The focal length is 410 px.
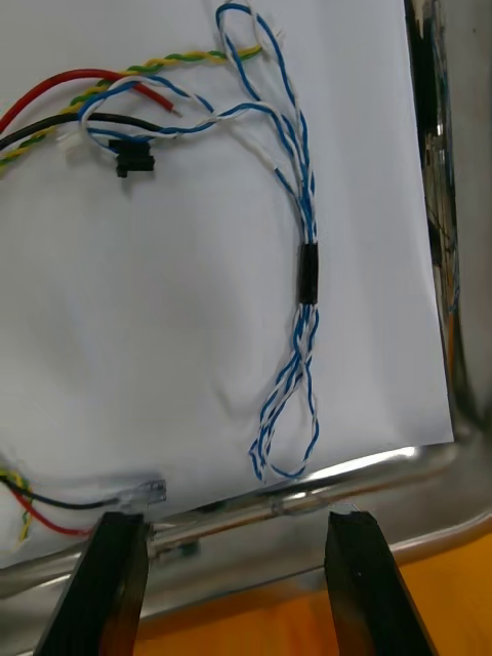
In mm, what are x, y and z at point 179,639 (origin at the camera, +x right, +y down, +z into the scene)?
(-24, 132, 169)

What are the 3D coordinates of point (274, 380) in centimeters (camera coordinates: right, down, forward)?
(1.3, 1.9, 14.2)

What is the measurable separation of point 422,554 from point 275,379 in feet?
0.26

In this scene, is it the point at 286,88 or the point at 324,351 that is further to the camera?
the point at 324,351

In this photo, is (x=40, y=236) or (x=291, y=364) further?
(x=291, y=364)

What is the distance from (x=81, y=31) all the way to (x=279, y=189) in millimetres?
64

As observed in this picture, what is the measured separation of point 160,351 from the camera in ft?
0.44

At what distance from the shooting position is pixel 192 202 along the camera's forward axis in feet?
0.39

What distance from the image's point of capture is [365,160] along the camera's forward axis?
12.0 cm

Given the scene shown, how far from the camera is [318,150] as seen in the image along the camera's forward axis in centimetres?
11.7

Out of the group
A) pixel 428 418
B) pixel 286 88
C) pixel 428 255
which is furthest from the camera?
pixel 428 418

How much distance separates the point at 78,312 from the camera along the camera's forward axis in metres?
0.13

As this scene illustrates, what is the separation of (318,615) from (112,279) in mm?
178

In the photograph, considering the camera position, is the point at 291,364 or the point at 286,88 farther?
the point at 291,364

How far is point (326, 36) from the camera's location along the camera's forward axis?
4.22 inches

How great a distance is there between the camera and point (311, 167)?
0.388ft

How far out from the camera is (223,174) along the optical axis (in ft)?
0.38

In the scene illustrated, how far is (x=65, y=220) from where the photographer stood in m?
0.12

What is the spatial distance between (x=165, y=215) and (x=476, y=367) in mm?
115

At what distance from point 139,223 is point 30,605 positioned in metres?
0.15

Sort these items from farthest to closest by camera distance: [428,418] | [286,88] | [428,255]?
[428,418], [428,255], [286,88]

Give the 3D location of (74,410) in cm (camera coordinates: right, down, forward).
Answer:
(-5.6, 2.8, 13.8)

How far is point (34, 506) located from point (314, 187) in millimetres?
149
